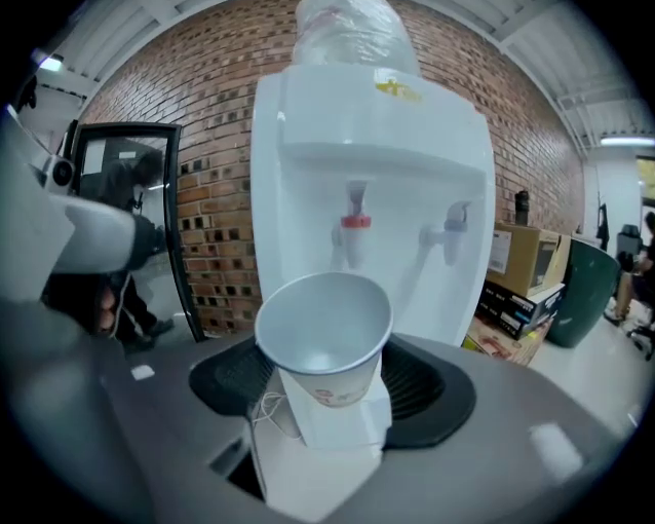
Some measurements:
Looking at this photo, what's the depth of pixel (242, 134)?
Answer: Pixel (242, 134) sits about 0.424 m away.
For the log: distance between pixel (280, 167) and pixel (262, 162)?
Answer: Somewhere around 0.018 m.
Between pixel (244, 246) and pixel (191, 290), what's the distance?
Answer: 0.393 m
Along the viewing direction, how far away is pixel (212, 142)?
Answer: Close to 0.422 m.
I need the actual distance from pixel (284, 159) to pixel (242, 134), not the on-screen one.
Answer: About 0.557 m apart.
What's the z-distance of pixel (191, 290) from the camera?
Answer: The depth is 0.596 m.
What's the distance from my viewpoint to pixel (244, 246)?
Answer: I'd estimate 0.542 m.
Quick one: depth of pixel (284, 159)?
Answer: Maybe 0.116 m.
